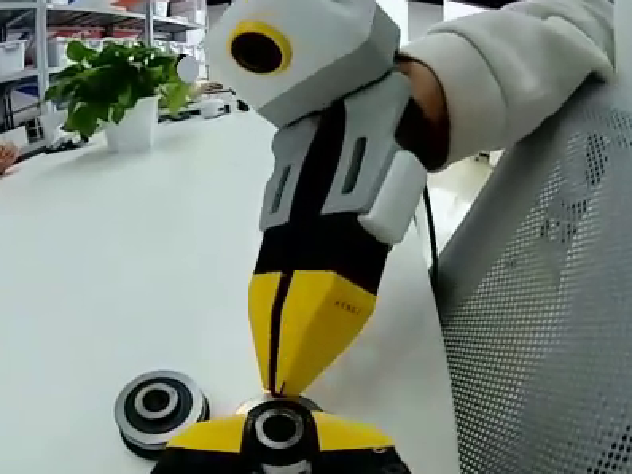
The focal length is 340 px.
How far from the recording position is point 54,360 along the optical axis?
15.1 cm

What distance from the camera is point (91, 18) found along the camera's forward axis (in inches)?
83.16

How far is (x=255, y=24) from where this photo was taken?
0.382 feet

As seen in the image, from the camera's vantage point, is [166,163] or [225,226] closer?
[225,226]

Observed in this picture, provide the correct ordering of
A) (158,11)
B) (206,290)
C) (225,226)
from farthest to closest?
1. (158,11)
2. (225,226)
3. (206,290)

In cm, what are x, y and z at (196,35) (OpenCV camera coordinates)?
(-164.8, -295.7, 401.8)

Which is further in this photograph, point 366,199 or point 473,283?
point 473,283

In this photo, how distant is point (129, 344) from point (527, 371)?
0.757 ft

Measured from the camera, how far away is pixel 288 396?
0.434 ft

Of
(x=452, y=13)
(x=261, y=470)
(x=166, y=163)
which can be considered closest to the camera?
(x=261, y=470)

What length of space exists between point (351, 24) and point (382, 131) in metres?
0.044

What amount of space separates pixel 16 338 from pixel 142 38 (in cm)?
418.7

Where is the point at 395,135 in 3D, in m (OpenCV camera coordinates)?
(0.030, -0.038, 0.119)

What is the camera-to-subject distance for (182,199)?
0.395m

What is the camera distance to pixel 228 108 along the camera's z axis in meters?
1.397

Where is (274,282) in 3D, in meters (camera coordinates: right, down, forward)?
(-0.017, 0.019, 0.139)

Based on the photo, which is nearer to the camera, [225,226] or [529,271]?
[529,271]

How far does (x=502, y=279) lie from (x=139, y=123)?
31.05 inches

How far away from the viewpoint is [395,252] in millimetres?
289

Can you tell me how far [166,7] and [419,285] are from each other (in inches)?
170.15

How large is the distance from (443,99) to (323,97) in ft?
0.252

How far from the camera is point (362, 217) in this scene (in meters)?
0.115

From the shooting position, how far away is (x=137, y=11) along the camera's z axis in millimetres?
2680
